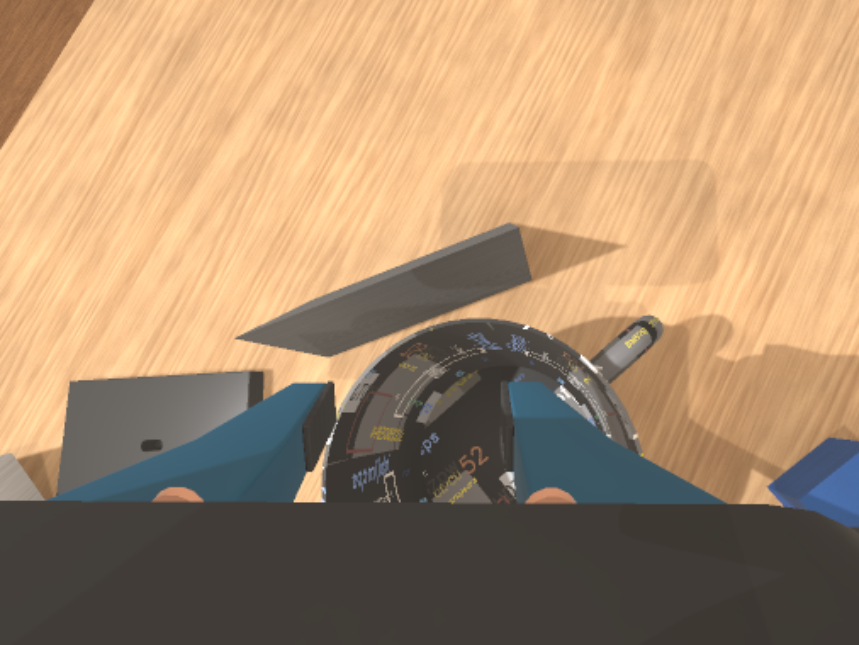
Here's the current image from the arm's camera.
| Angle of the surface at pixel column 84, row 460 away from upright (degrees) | 90° |
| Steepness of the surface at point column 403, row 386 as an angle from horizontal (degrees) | 85° |
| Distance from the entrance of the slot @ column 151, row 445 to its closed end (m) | 0.01 m |
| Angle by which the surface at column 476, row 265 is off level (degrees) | 90° |
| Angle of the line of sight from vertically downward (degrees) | 16° |
